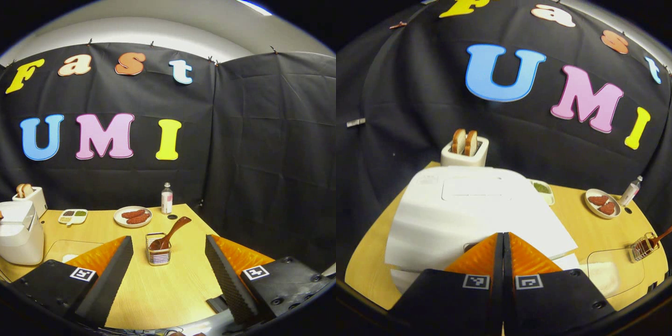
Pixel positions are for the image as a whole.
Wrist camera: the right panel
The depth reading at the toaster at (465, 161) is 39.2 cm.
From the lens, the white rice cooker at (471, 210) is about 19.1 cm away.
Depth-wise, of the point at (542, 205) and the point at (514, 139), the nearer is the point at (542, 205).
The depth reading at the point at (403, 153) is 61.2 cm.
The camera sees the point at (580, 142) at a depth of 64.2 cm.
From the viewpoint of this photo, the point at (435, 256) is 11.6 cm away.
